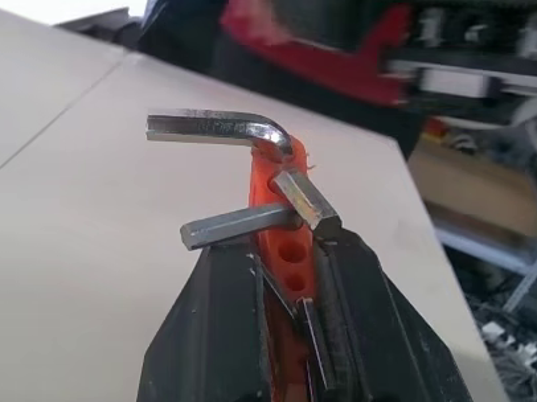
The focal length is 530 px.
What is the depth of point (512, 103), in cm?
14.7
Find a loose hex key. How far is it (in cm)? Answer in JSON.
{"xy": [217, 127], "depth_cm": 9.7}
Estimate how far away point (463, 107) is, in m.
0.153
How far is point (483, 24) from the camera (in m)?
0.149
